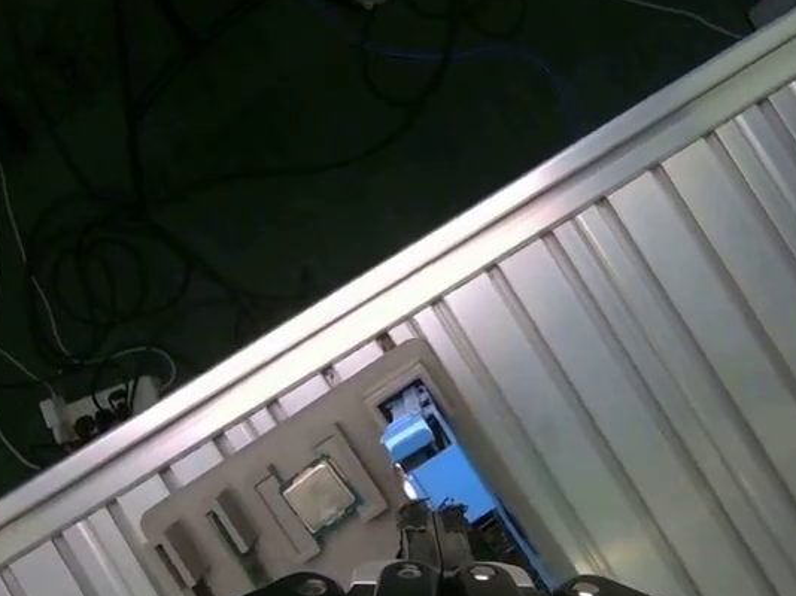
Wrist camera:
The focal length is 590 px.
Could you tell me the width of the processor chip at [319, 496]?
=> Approx. 1.3 inches
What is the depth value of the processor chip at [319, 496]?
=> Approx. 13.5 inches
